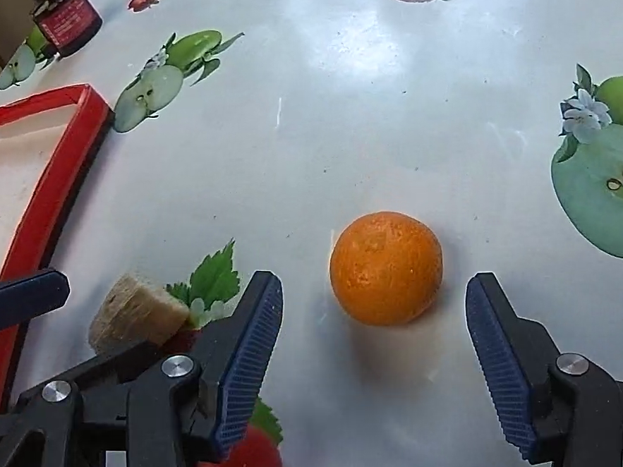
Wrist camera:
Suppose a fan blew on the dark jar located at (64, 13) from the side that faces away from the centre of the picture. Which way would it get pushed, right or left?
right
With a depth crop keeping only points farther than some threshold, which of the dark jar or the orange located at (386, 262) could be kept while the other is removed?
the dark jar
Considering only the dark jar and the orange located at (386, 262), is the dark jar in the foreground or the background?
the background
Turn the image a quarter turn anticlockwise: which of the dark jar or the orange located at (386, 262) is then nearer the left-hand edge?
the dark jar
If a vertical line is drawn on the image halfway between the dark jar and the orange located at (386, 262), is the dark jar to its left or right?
left
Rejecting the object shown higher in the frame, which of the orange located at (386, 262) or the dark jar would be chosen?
the orange
